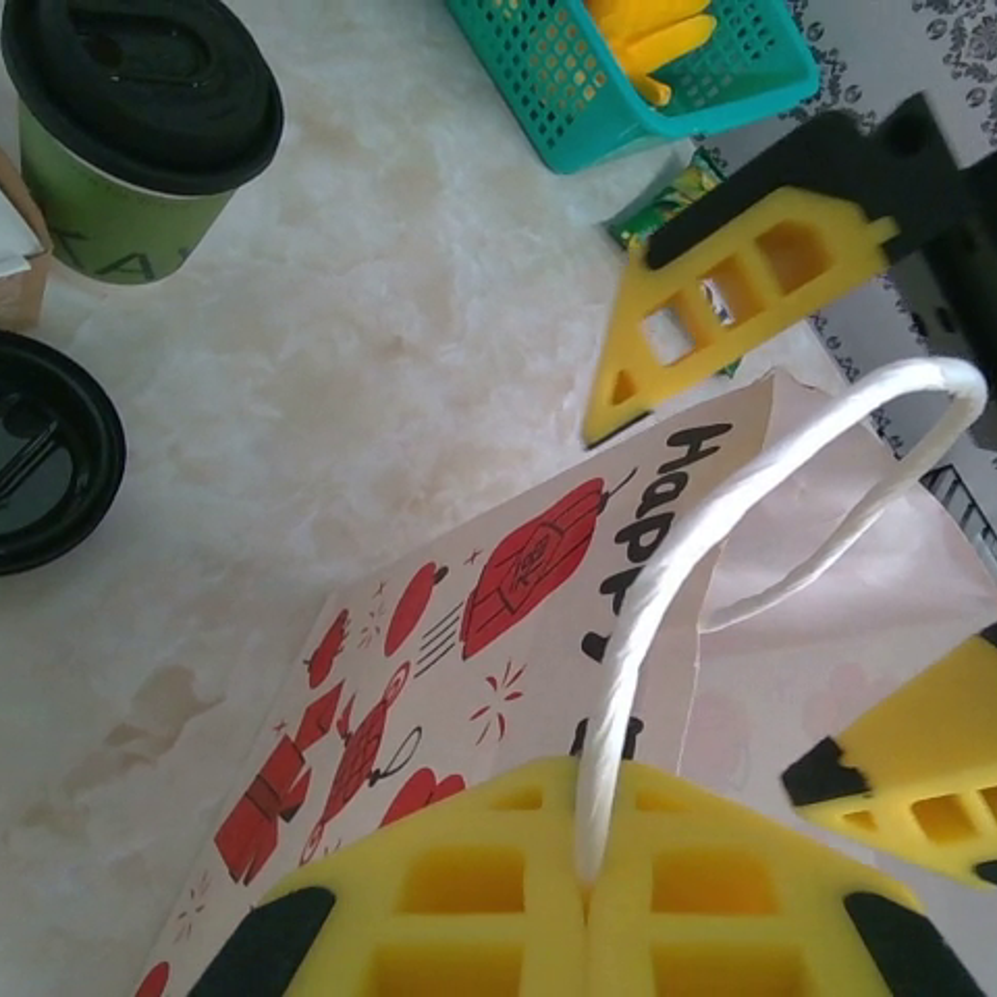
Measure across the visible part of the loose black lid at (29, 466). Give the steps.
Physical span ~ 8.7 cm
Edge pixels: (29, 337), (29, 570)
Span in the image = 570 - 337 = 233 px
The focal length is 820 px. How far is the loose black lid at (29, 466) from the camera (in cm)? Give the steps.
Distance = focal length * physical span / span in the image = 820 * 8.7 / 233 = 30.6 cm
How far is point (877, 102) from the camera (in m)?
0.673
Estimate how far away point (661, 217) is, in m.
0.593
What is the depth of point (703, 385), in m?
0.597
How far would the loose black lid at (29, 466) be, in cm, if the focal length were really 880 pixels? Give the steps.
Distance = focal length * physical span / span in the image = 880 * 8.7 / 233 = 32.9 cm
